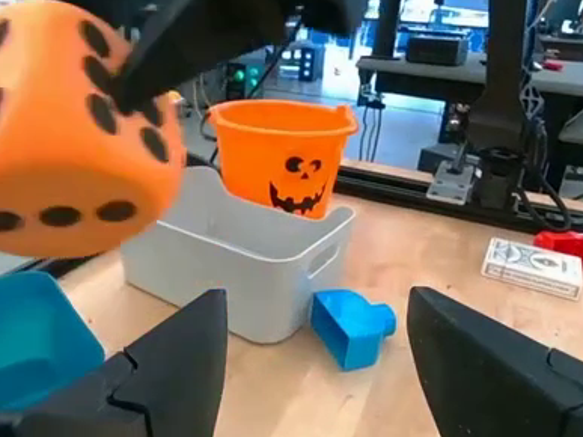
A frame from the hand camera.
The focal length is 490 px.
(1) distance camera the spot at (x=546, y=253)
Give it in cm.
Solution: Roughly 53 cm.
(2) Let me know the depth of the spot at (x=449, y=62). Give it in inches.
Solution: Roughly 41 in.
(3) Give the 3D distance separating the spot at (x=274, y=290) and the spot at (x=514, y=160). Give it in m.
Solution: Roughly 0.43 m.
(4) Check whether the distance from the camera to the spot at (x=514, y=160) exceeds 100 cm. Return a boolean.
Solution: False
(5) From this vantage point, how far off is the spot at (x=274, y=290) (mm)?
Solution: Roughly 359 mm.
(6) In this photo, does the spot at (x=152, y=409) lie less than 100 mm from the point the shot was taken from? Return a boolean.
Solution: True
